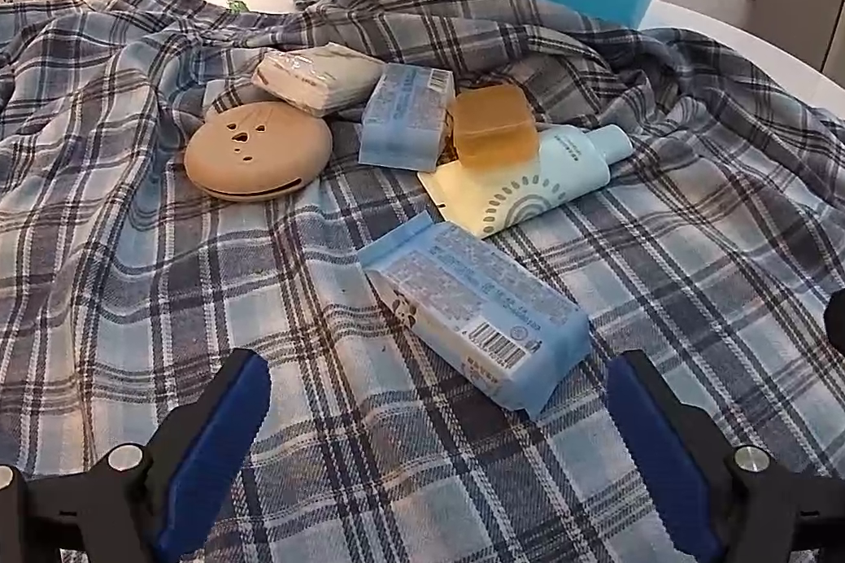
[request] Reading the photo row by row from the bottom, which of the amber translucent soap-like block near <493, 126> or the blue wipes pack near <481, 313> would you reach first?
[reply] the blue wipes pack
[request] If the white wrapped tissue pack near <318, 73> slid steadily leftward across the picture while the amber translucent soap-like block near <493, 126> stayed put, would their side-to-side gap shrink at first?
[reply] no
